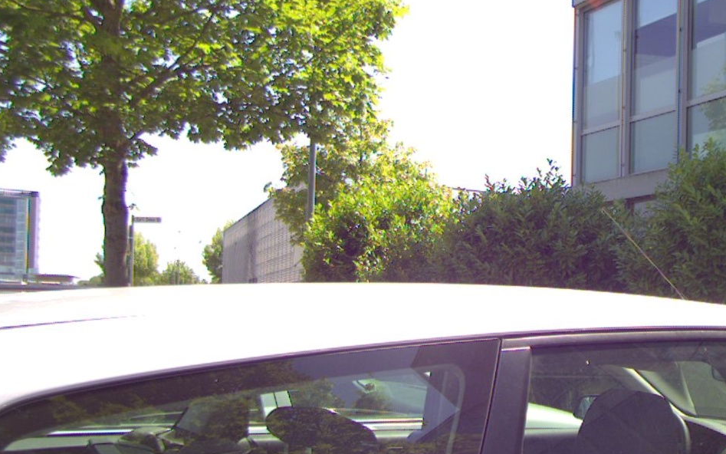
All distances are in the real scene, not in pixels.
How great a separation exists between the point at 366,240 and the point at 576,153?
449 centimetres

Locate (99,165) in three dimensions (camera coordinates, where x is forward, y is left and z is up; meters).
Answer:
(9.58, 3.06, 0.67)

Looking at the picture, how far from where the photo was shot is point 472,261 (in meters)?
9.08

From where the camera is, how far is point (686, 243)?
7.23 m

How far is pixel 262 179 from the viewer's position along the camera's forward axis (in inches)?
804

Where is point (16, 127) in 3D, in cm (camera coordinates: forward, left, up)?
(1083, 447, 121)

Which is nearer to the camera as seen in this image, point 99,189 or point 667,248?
point 667,248

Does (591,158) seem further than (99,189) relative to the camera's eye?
Yes

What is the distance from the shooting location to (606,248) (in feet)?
26.3

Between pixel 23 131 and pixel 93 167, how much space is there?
1726mm

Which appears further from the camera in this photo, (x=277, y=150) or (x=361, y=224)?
(x=277, y=150)

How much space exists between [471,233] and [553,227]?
121cm

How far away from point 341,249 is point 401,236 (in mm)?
1490

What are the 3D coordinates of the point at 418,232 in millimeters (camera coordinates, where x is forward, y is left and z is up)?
(11925, -904, -86)

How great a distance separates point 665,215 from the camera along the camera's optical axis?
766 centimetres

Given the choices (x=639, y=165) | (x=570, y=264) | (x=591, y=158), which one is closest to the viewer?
(x=570, y=264)

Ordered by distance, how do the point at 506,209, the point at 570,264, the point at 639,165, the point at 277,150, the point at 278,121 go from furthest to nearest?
1. the point at 277,150
2. the point at 639,165
3. the point at 278,121
4. the point at 506,209
5. the point at 570,264

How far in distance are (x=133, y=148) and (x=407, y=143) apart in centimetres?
1113

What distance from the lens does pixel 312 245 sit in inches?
522

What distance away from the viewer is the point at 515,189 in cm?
942

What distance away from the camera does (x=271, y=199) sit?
20.5 meters

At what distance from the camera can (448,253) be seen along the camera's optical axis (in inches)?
373

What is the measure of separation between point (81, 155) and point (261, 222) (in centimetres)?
4806
